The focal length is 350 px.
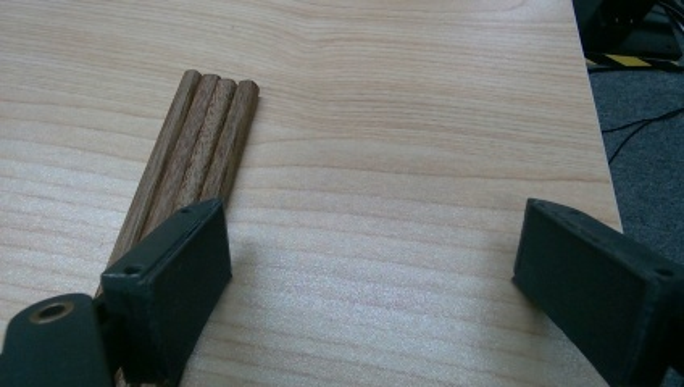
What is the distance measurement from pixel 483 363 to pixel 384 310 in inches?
1.10

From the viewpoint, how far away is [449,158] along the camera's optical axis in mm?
119

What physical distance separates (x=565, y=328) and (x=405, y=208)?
52mm

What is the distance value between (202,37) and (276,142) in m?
0.067

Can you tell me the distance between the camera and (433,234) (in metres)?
0.106

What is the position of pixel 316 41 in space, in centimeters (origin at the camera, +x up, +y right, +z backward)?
(6.4, -1.0, -14.7)

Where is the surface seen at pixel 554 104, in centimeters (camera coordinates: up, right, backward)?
(3.3, 8.0, -13.0)

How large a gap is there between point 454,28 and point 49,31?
0.176 metres

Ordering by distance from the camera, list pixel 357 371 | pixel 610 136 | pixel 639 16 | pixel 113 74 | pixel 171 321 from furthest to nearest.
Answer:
1. pixel 639 16
2. pixel 610 136
3. pixel 113 74
4. pixel 357 371
5. pixel 171 321

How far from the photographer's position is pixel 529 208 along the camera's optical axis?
80 mm

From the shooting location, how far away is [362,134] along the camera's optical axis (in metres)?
0.124

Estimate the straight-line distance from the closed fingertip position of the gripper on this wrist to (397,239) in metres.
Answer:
0.013

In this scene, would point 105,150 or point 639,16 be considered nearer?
point 105,150

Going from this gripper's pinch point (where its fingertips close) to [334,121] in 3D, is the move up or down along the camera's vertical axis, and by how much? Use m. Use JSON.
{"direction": "up", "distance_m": 0.032}

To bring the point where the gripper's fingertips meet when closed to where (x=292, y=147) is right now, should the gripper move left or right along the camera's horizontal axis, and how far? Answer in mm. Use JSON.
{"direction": "left", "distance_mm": 25}

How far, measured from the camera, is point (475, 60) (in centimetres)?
14.1

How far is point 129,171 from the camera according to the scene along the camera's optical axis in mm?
117

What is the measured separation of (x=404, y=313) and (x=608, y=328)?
46mm

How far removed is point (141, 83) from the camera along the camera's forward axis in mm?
137

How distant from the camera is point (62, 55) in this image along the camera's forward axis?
0.145m

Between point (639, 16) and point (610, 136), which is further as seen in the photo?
point (639, 16)

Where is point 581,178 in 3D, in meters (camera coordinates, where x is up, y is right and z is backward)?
(0.005, 0.079, -0.115)

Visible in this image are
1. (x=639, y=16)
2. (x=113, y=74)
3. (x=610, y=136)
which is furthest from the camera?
(x=639, y=16)

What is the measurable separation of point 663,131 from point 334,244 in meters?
1.125

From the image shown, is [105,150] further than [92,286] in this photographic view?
Yes

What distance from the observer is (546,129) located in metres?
0.124

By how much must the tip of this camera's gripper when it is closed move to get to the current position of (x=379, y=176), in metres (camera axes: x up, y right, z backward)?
(0.012, 0.004, -0.003)
